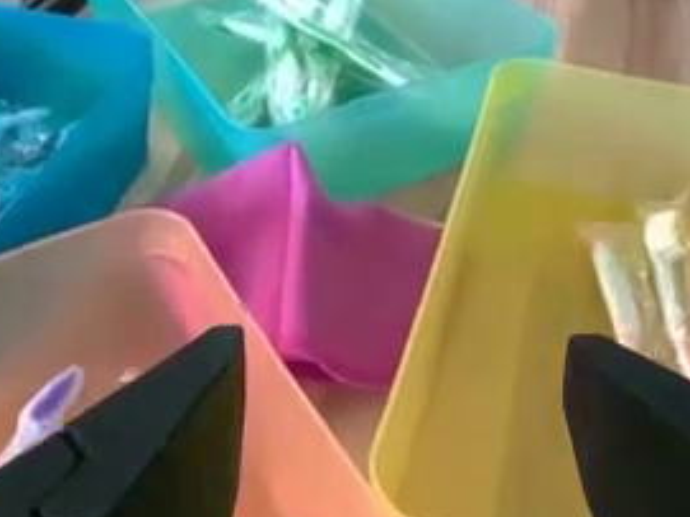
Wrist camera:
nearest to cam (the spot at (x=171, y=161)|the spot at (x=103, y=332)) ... the spot at (x=103, y=332)
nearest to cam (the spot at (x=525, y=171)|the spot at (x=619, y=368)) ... the spot at (x=619, y=368)
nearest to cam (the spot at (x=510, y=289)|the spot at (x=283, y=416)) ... the spot at (x=283, y=416)
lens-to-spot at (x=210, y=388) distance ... 3.4 inches
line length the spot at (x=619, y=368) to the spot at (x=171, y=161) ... 14.6 inches
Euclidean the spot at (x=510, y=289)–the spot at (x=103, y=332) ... 7.1 inches
